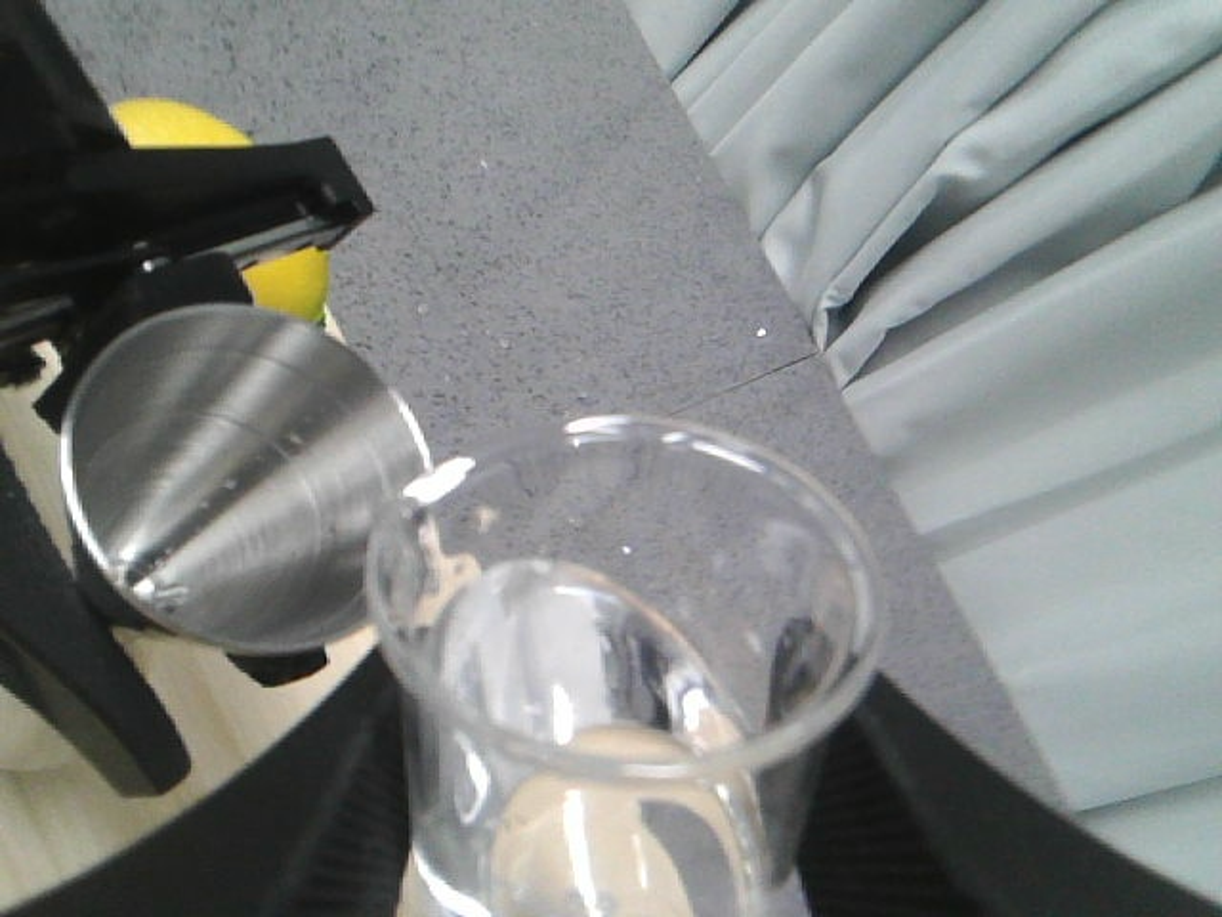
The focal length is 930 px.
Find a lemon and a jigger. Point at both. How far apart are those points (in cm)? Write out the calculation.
Lemon: at (287, 285), depth ≈ 28.0 cm
Jigger: at (235, 449), depth ≈ 12.6 cm
Gap in the image plane ≈ 6.7 cm
Depth gap = 28.0 - 12.6 = 15.4 cm
Total distance = sqrt(gap in the image plane^2 + depth gap^2) = sqrt(6.7^2 + 15.4^2) = 16.8 cm
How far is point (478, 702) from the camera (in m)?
0.122
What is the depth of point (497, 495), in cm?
12.5
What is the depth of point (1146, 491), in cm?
52.7
